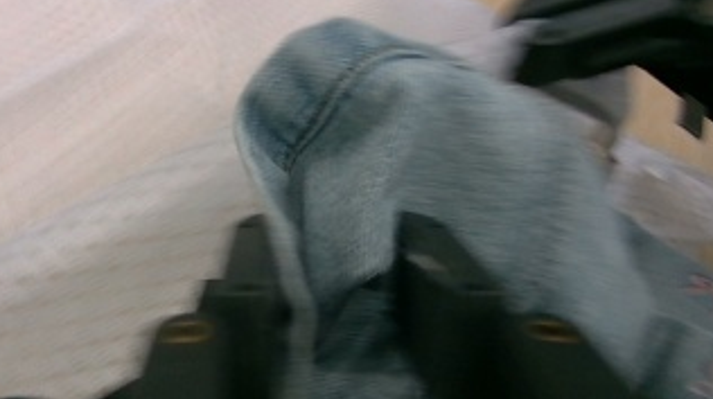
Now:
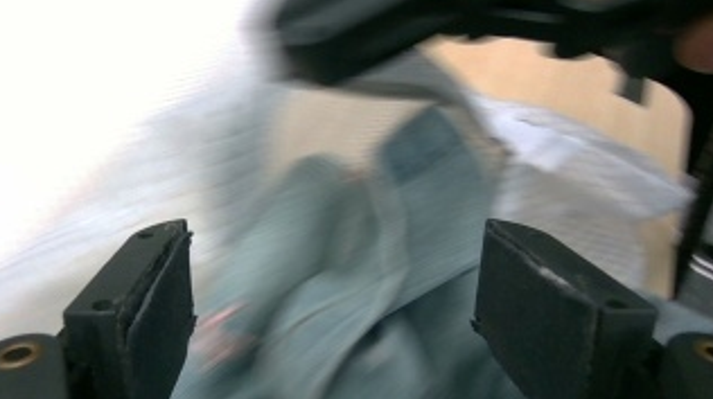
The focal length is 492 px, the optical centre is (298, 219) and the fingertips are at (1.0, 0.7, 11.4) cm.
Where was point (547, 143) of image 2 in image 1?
[648, 160]
